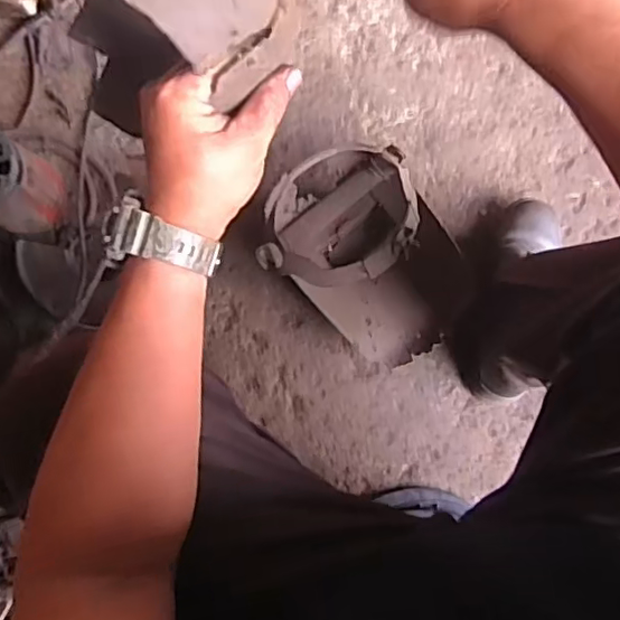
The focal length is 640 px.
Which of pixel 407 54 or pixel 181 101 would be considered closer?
pixel 181 101

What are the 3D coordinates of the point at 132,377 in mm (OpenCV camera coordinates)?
(-107, 42, 398)

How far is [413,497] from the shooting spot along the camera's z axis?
0.88 meters

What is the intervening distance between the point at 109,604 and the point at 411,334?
0.60m

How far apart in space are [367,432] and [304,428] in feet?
0.30

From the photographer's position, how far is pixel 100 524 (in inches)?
14.73

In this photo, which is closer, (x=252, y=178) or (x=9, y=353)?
(x=252, y=178)

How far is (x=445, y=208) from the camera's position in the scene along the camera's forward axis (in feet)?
3.06

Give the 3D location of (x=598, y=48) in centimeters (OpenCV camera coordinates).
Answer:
(15.3, -13.8, 33.6)

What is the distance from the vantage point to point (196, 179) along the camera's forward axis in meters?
0.40

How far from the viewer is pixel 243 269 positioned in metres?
0.92

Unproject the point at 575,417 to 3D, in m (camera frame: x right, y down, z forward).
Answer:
(0.230, 0.093, 0.528)

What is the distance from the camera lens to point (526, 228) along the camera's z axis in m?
0.89

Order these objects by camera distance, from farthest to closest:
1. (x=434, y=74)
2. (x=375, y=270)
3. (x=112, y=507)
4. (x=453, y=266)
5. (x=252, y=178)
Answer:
1. (x=434, y=74)
2. (x=453, y=266)
3. (x=375, y=270)
4. (x=252, y=178)
5. (x=112, y=507)

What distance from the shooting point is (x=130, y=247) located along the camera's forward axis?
16.27 inches

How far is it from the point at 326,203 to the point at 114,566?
0.61 meters

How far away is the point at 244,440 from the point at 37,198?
0.49 metres

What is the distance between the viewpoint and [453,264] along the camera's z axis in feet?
2.77

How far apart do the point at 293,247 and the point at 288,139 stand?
0.18 m

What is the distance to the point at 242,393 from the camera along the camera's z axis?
0.91 meters

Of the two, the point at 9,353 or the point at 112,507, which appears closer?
the point at 112,507

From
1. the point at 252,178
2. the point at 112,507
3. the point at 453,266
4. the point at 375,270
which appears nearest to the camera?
the point at 112,507

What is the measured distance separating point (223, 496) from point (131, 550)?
0.13 metres
